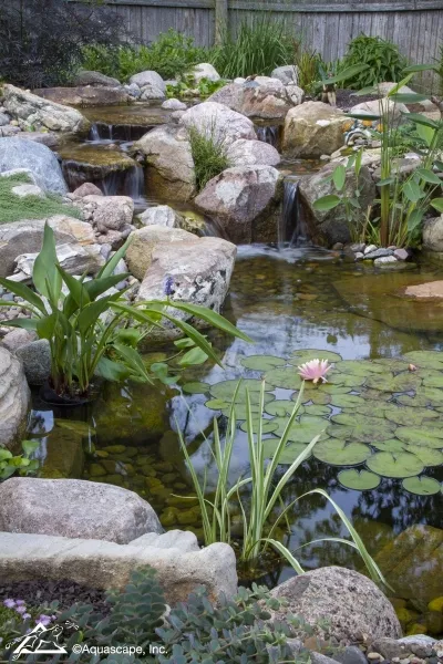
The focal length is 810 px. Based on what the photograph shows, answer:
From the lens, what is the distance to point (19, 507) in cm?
271

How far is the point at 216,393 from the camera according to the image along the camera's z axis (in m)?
4.18

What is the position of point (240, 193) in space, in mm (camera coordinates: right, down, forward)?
(176, -1263, 7324)

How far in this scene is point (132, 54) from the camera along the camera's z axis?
1248cm

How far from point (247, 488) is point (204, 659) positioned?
1.89m

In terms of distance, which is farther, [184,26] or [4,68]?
[184,26]

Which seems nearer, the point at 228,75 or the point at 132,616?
the point at 132,616

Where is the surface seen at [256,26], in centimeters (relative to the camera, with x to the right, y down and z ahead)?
(54, -477, 1255)

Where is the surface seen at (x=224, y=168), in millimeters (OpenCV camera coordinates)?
(28, -1644, 8109)

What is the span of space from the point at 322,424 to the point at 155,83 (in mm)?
8820

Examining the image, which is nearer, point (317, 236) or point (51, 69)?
point (317, 236)

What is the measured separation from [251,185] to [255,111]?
342 cm

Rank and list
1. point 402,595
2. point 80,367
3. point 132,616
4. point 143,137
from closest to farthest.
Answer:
point 132,616 < point 402,595 < point 80,367 < point 143,137

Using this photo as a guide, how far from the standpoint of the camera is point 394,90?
6047 millimetres

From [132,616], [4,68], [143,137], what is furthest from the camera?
[4,68]

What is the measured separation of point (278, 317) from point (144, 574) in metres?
3.78

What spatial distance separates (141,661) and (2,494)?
4.63 ft

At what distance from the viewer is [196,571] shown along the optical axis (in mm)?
2070

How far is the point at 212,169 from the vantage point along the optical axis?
800 cm

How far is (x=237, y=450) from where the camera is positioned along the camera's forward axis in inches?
143

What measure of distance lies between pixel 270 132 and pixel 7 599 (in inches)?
331

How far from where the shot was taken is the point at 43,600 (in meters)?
1.96

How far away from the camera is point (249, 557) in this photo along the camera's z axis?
2.81 m
